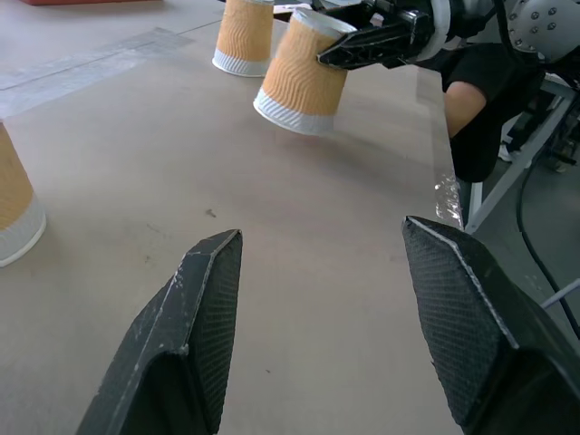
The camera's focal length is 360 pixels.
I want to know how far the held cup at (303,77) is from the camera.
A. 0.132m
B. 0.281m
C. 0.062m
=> B
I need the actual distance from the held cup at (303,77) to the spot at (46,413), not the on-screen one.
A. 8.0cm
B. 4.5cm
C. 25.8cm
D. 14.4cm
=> C
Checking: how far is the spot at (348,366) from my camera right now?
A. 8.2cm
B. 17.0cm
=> B
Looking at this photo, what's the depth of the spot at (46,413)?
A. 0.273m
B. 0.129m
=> B
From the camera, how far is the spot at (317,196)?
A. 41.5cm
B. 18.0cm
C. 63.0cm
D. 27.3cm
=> D
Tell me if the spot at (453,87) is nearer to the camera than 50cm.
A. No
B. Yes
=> A
